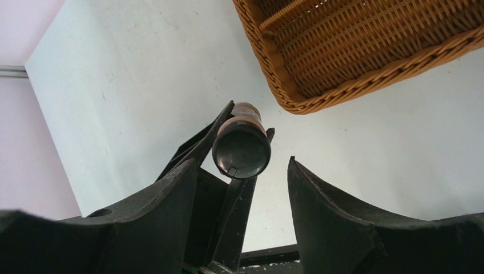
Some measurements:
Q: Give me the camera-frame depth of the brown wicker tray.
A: Maybe 12.6 inches.
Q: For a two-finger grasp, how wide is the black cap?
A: That'd be about 1.6 inches.
